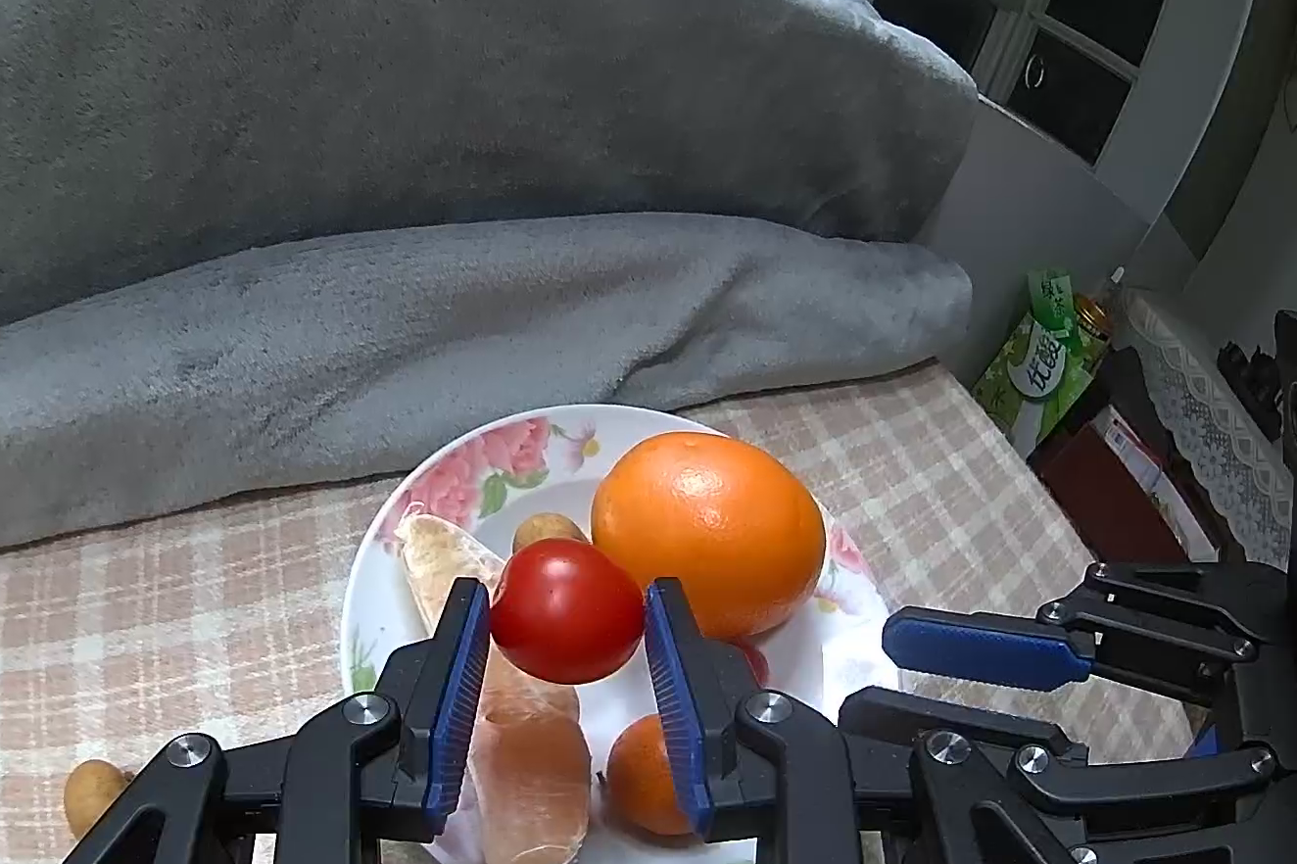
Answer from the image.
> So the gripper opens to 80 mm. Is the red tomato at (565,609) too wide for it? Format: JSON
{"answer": false}
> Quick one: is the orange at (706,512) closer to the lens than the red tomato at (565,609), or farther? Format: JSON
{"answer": "farther"}
